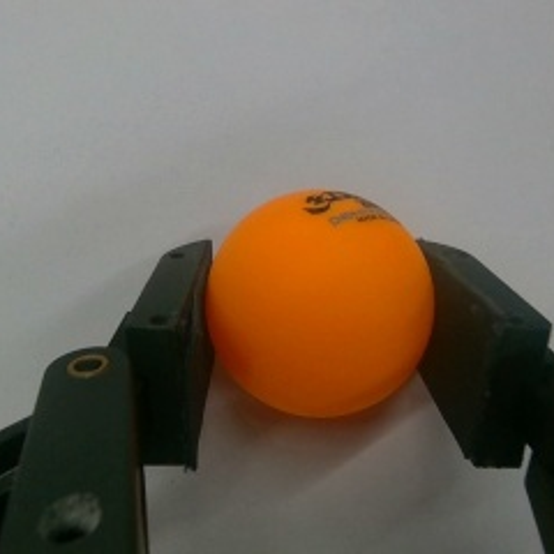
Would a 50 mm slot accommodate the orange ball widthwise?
Yes

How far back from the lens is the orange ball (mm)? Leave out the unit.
66

